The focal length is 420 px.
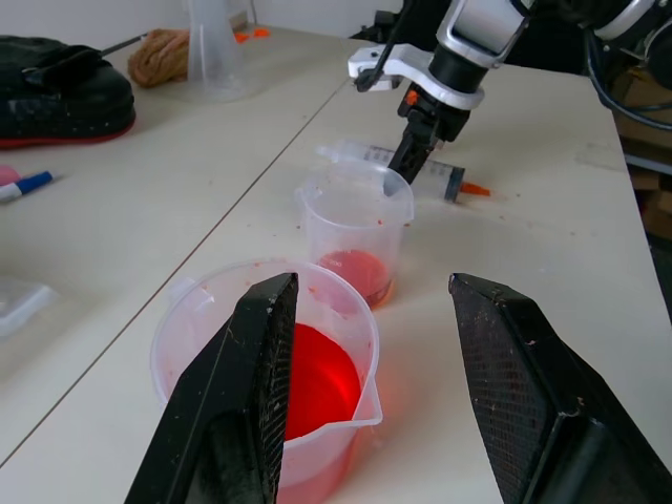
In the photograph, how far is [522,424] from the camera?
6.6cm

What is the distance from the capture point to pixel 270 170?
0.438 meters

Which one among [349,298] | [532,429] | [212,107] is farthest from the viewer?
[212,107]

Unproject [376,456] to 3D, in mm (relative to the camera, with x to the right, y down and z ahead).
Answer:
(22, 116, 237)

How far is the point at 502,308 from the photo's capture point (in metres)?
0.074

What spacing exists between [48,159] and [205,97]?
0.671ft

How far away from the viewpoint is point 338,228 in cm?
26.9

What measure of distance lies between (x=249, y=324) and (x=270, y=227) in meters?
0.308

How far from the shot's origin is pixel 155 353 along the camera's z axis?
0.174 metres

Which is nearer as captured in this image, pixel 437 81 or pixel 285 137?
pixel 437 81

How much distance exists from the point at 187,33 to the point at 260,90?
0.126 m

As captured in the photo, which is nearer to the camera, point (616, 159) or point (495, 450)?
point (495, 450)

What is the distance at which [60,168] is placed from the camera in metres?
0.424

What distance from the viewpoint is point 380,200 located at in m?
0.305

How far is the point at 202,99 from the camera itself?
0.549 metres

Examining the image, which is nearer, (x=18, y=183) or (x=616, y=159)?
(x=18, y=183)

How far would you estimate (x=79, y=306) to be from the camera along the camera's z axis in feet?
0.986

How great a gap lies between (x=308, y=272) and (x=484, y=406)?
13.8cm

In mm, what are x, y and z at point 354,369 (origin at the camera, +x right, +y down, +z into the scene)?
(8, 60, 218)

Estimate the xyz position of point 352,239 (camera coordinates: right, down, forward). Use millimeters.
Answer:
(9, -10, 274)

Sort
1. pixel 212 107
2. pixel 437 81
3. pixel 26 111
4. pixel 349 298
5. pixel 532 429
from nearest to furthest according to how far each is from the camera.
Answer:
pixel 532 429
pixel 349 298
pixel 437 81
pixel 26 111
pixel 212 107

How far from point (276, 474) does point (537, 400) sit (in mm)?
45

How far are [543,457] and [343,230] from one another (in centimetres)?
21.5
